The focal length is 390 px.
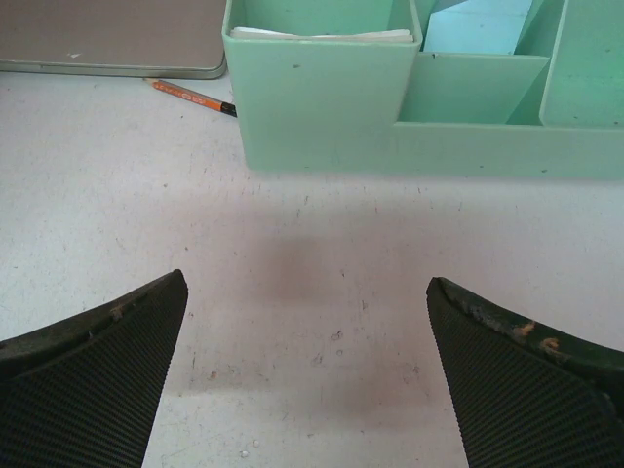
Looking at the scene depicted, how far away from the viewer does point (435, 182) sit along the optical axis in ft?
0.792

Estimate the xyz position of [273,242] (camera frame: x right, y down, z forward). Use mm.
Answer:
(-21, 2, 218)

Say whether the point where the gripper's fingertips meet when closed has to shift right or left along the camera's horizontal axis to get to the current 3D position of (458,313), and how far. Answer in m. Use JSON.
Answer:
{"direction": "right", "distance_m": 0.047}

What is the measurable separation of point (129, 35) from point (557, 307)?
336mm

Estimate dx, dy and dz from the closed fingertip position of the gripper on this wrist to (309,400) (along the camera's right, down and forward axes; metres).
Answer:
(0.001, 0.058, 0.030)

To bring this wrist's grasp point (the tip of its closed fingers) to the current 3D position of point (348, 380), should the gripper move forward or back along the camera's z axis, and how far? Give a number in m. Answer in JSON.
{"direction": "forward", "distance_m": 0.035}

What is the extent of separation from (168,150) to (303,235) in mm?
106

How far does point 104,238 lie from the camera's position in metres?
0.215

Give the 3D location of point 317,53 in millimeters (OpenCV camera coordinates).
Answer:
(3, -80, 166)

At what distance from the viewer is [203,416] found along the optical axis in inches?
6.87

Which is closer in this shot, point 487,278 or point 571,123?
point 487,278

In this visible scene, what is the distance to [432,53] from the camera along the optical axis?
0.195 metres

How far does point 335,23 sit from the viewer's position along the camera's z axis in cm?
21.0

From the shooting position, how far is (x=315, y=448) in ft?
0.559

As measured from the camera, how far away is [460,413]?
0.118 m

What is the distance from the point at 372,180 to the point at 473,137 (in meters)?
0.062

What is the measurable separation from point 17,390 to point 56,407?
0.012 metres

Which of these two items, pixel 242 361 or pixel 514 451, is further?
pixel 242 361

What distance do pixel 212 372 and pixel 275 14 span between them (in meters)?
0.186

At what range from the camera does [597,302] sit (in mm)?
208

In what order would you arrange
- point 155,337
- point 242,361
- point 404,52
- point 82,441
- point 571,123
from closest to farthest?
1. point 82,441
2. point 155,337
3. point 404,52
4. point 242,361
5. point 571,123

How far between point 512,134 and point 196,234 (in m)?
0.183

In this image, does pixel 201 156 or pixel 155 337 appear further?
pixel 201 156

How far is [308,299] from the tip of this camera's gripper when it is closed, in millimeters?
55

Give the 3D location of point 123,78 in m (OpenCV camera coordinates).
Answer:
(-0.135, -0.115, 0.276)

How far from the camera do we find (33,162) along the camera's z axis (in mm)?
239

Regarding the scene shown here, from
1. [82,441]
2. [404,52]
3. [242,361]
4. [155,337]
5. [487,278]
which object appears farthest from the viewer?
[487,278]
